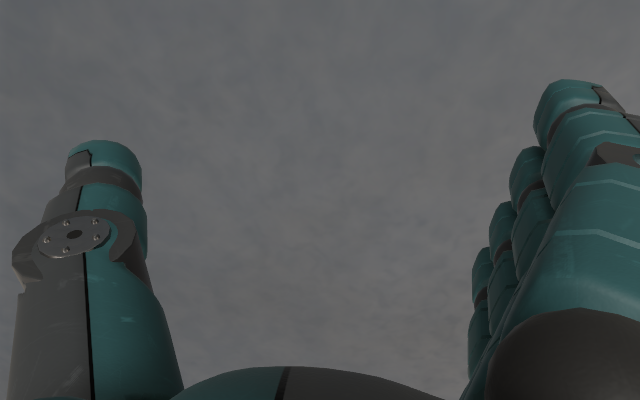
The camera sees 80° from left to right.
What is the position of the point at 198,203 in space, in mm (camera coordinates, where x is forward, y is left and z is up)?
(469, 149, -4)

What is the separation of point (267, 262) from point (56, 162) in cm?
27.7

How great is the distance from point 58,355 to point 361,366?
634 millimetres

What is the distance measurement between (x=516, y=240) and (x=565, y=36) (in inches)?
12.23

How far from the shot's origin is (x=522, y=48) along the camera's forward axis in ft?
1.165

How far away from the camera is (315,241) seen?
49.6 centimetres

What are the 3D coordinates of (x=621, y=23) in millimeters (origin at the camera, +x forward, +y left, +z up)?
(340, -268, 157)

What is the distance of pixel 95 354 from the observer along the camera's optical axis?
3.16 inches

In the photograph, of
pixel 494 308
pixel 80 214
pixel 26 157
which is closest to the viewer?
pixel 80 214

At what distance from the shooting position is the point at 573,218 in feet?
0.221

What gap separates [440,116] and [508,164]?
100 millimetres

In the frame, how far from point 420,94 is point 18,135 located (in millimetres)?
438

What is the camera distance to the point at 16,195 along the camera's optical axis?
0.472 meters

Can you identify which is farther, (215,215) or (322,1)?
(215,215)

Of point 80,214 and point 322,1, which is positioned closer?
point 80,214

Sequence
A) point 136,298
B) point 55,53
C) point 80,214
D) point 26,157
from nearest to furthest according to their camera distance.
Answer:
1. point 136,298
2. point 80,214
3. point 55,53
4. point 26,157

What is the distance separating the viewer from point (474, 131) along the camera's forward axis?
1.322ft

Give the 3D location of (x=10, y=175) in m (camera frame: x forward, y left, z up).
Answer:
(0.456, 0.368, 0.029)

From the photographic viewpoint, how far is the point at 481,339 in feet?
0.497

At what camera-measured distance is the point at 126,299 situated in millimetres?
96

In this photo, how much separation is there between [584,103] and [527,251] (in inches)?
2.08

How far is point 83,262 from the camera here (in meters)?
0.101

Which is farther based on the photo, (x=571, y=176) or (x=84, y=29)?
(x=84, y=29)
